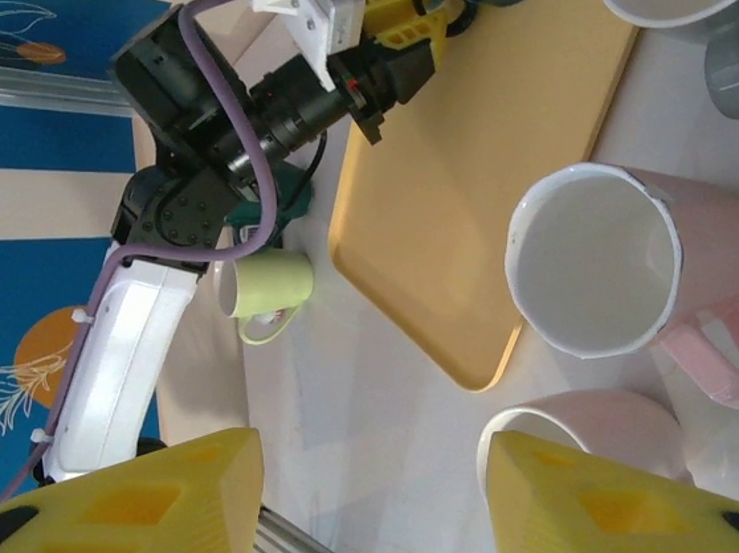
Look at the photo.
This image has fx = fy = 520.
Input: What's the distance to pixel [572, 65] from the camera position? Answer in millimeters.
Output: The camera is 336 mm from pixel [572, 65].
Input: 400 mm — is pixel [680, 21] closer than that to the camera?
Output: yes
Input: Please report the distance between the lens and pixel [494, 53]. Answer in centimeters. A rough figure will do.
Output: Its depth is about 39 cm.
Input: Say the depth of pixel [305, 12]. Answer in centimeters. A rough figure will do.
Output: Maybe 31 cm.
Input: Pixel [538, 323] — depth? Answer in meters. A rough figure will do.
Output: Around 0.24 m.
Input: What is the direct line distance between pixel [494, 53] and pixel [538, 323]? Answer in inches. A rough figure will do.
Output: Close to 9 in.
